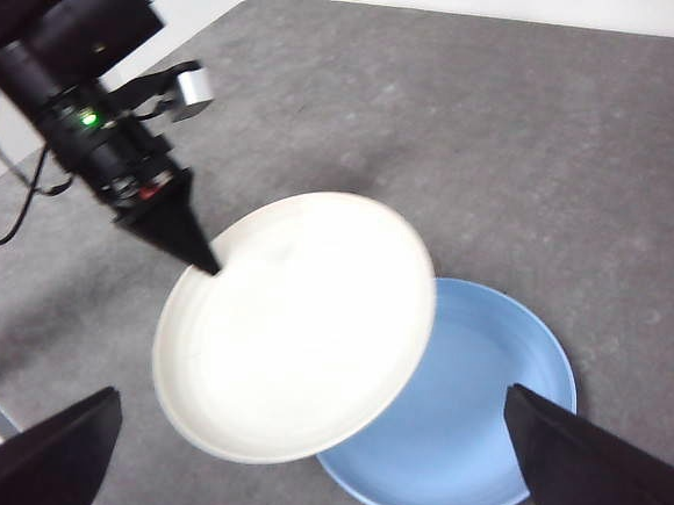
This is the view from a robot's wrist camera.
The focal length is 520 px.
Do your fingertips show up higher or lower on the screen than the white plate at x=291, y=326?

Lower.

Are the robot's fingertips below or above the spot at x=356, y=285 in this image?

Below.

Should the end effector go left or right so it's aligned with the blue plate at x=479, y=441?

Right.

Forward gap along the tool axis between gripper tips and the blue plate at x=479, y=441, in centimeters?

20.5 cm.

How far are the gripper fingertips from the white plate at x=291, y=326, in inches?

9.1 in.

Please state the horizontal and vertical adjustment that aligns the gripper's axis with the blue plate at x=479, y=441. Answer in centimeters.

11.9 cm right, 17.5 cm down.

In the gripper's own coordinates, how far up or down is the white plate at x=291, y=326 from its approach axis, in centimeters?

8.8 cm down.

